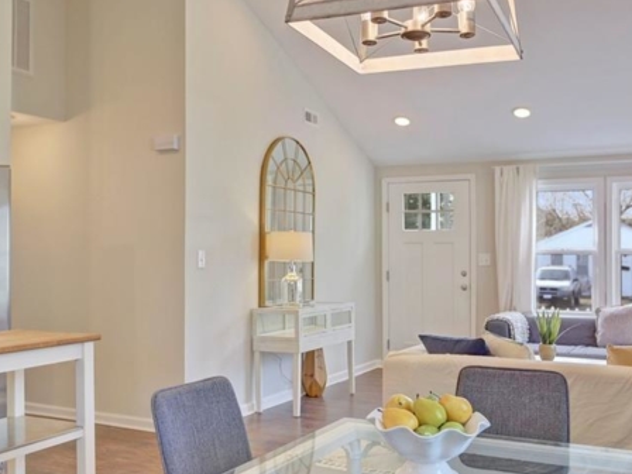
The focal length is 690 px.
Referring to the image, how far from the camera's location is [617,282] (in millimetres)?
6668

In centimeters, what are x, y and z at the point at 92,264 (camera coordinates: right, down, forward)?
(-162, 20, 505)

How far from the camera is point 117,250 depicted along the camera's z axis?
16.2 ft

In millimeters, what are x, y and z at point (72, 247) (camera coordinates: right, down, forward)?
(-1781, 81, 5122)

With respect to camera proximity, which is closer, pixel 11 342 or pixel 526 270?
pixel 11 342

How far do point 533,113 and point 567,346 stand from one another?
2.11 metres

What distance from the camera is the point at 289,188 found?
5.88 m

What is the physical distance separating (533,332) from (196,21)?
3975 millimetres

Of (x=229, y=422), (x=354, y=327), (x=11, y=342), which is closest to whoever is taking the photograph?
(x=229, y=422)

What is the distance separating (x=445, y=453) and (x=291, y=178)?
439cm

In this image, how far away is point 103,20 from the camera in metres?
5.10

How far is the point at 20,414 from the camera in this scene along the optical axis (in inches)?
119

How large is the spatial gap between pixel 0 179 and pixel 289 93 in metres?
2.71

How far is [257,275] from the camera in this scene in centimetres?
543

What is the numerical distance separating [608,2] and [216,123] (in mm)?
2799

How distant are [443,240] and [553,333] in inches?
116

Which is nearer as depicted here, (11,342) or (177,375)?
(11,342)

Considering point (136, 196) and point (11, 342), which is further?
point (136, 196)

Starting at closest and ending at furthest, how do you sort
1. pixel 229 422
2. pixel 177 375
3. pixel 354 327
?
pixel 229 422 → pixel 177 375 → pixel 354 327

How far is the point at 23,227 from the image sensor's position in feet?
17.5

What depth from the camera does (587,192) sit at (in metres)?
6.89

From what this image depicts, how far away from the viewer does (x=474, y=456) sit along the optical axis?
1.95 meters

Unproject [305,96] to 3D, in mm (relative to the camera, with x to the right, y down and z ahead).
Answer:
(-91, -1237, 6173)
